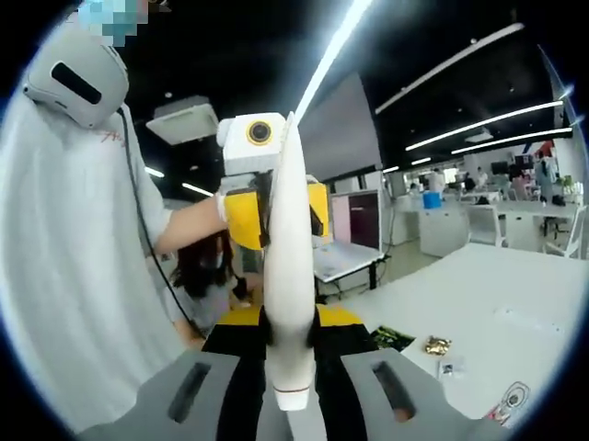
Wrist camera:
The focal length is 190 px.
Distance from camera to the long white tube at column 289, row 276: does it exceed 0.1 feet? yes
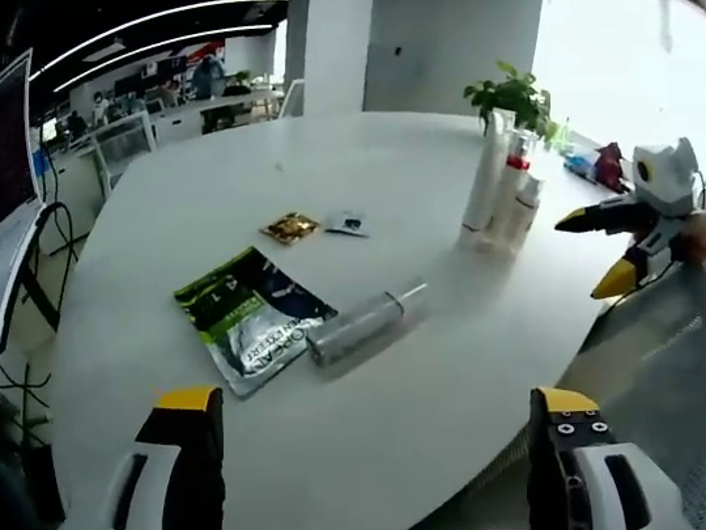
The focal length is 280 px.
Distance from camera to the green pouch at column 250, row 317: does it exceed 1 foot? no
